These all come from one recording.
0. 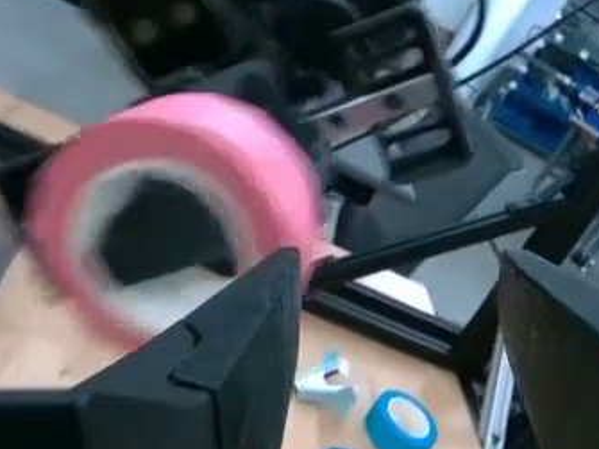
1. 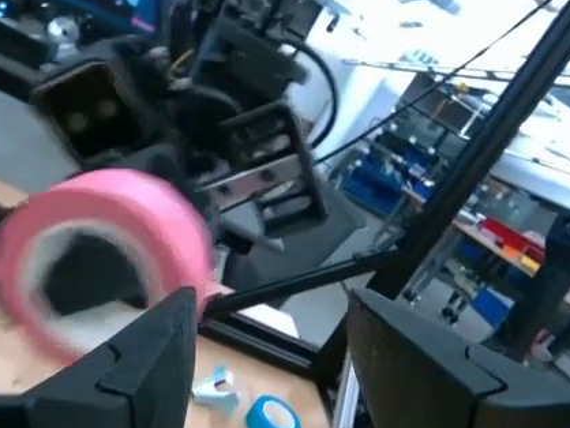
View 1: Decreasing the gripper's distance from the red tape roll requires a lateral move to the left.
